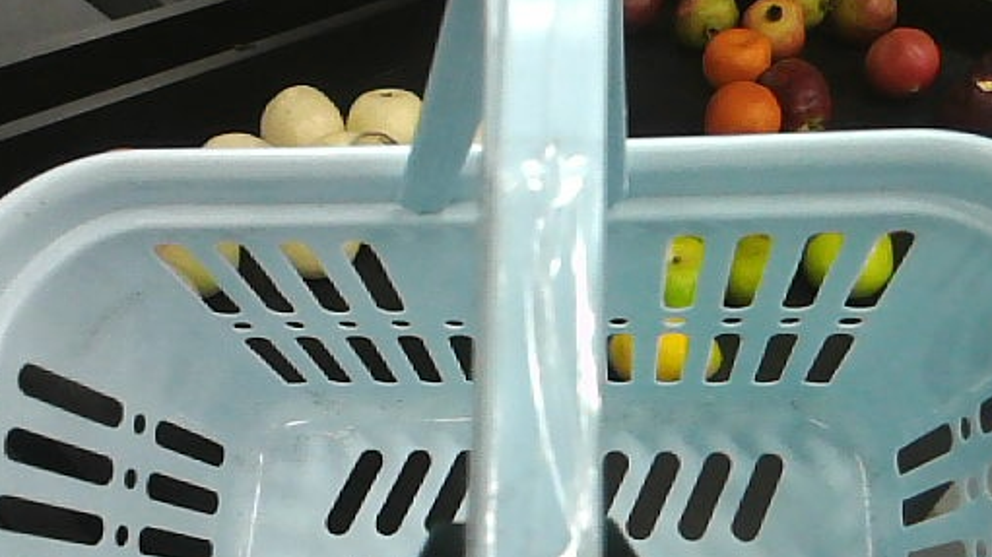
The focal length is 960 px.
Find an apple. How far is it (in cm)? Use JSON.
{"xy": [775, 16], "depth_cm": 114.6}
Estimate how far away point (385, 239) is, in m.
0.236
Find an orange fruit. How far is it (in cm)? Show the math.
Location: (742, 107)
Endpoints: (707, 107), (779, 107)
Span in the image = 779 - 707 = 72 px
Real span ≈ 6.8 cm
Depth = focal length * real span / span in the image = 960 * 6.8 / 72 = 90.7 cm
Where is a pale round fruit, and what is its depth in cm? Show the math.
Location: (301, 113)
Endpoints: (261, 116), (342, 116)
Span in the image = 342 - 261 = 81 px
Real span ≈ 7.0 cm
Depth = focal length * real span / span in the image = 960 * 7.0 / 81 = 83.0 cm
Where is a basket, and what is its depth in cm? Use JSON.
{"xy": [897, 509], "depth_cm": 30.9}
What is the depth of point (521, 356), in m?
0.099
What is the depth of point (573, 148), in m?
0.104
